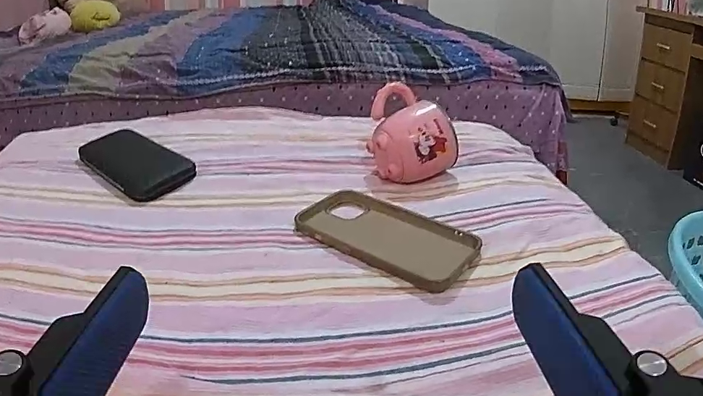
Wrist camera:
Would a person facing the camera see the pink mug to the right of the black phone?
no

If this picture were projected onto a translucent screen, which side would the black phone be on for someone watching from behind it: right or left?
right

